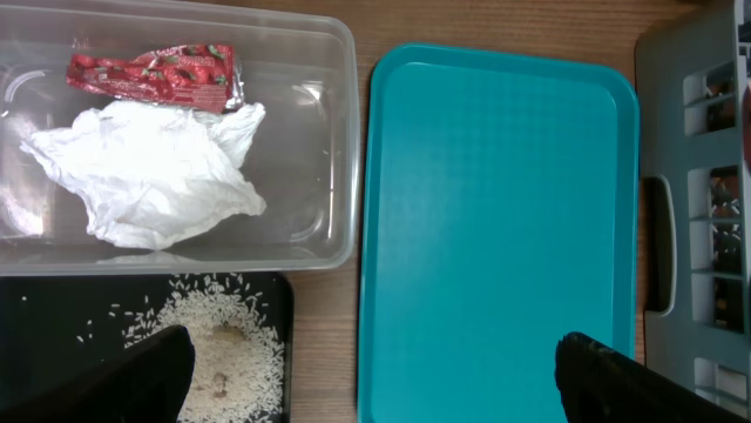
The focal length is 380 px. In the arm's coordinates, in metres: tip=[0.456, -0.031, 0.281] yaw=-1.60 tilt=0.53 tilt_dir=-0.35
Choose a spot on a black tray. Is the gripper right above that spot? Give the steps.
Black tray: pixel (45, 356)
Spot straight below the gripper: (325, 266)
Error right in the picture ≈ -0.240 m
Error up in the picture ≈ -0.085 m
Picture right, in the arm's axes = (cos(yaw), sin(yaw)) = (cos(-1.60), sin(-1.60)) = (-0.029, -1.000)
Picture up, in the arm's axes = (-sin(yaw), cos(yaw)) = (1.000, -0.029)
Move = error right · picture right + error up · picture up = -0.240 · (-0.029, -1.000) + (-0.085) · (1.000, -0.029) = (-0.078, 0.242) m
Target = tip + move = (0.456, -0.031) + (-0.078, 0.242) = (0.378, 0.211) m
Distance to move = √((-0.078)² + 0.242²) = 0.254 m
Lined up (within 0.02 m)? 0.254 ≥ 0.02, so no
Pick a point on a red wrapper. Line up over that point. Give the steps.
Red wrapper: pixel (183, 75)
Spot straight below the gripper: (325, 266)
Error right in the picture ≈ -0.121 m
Error up in the picture ≈ 0.159 m
Picture right, in the arm's axes = (cos(yaw), sin(yaw)) = (cos(-1.60), sin(-1.60)) = (-0.029, -1.000)
Picture up, in the arm's axes = (-sin(yaw), cos(yaw)) = (1.000, -0.029)
Move = error right · picture right + error up · picture up = -0.121 · (-0.029, -1.000) + 0.159 · (1.000, -0.029) = (0.163, 0.116) m
Target = tip + move = (0.456, -0.031) + (0.163, 0.116) = (0.619, 0.085) m
Distance to move = √(0.163² + 0.116²) = 0.200 m
Lined up to begin with (within 0.02 m)? 0.200 ≥ 0.02, so no
